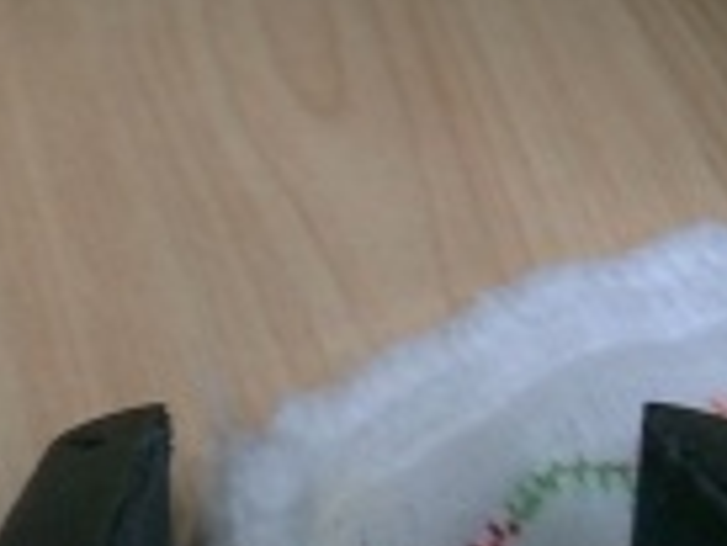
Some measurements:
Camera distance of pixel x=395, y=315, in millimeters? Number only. 131
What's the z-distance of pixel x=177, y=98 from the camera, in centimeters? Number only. 14.1
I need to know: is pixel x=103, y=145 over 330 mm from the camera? No.
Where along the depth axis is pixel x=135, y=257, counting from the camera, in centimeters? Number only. 12.8
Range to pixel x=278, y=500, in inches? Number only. 3.9
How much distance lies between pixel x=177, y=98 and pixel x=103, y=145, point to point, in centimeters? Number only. 1.2
